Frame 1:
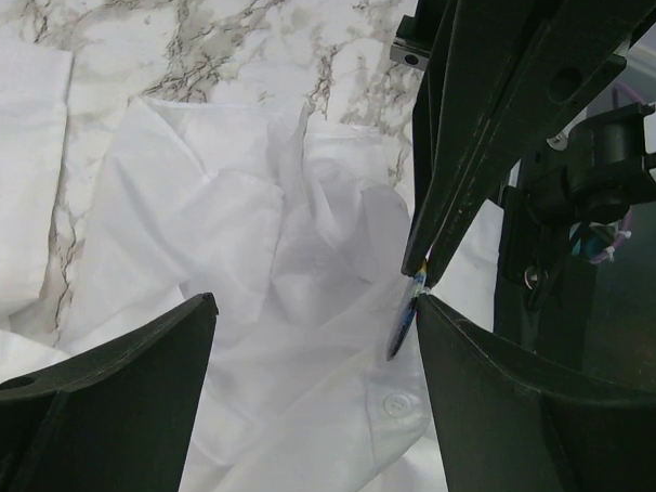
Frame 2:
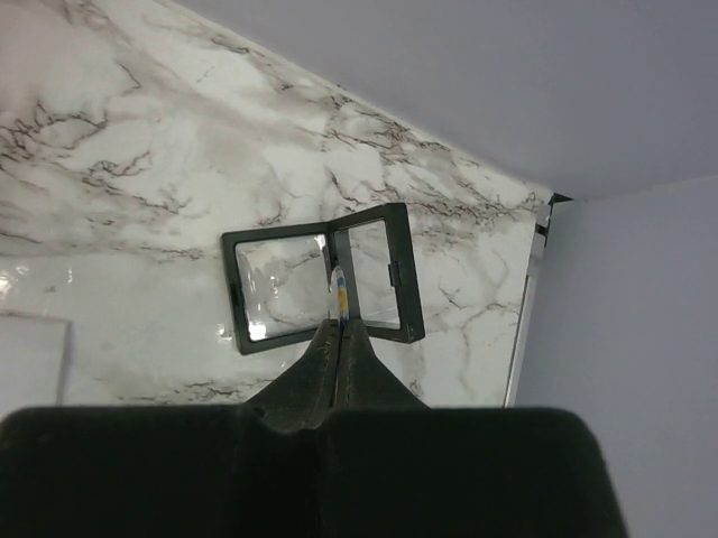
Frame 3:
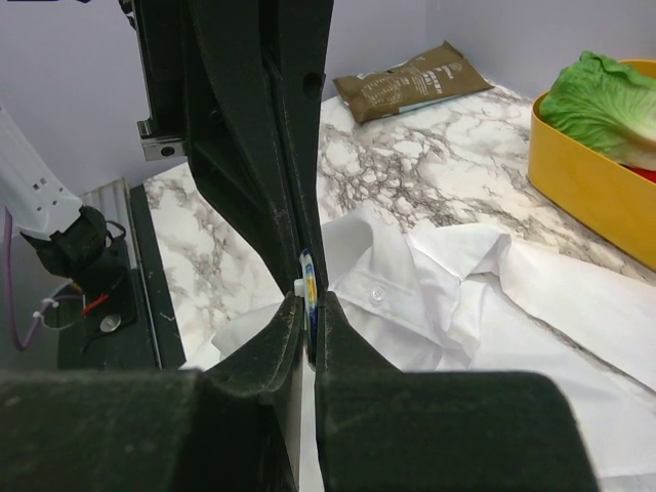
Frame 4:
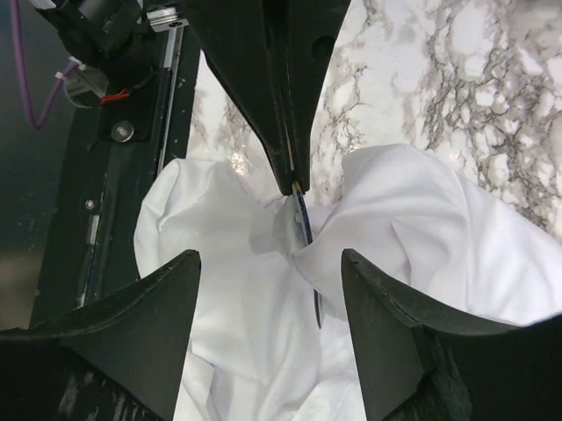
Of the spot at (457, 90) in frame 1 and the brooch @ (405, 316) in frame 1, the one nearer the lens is the spot at (457, 90) in frame 1.
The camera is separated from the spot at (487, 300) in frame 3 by 47 cm.
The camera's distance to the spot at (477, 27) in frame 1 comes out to 12 cm.
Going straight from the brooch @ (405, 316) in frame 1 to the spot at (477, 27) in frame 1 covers 10 cm.
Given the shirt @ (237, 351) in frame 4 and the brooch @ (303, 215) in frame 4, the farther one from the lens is the shirt.
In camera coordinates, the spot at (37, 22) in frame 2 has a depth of 21 cm.
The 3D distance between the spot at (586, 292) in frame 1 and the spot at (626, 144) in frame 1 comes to 19 cm.
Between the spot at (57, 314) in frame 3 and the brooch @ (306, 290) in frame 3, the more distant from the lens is the spot at (57, 314) in frame 3.
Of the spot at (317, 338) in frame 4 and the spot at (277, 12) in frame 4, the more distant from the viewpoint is the spot at (317, 338) in frame 4.
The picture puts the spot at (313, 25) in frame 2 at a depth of 25 cm.
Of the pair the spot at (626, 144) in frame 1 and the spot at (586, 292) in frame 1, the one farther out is the spot at (586, 292) in frame 1.
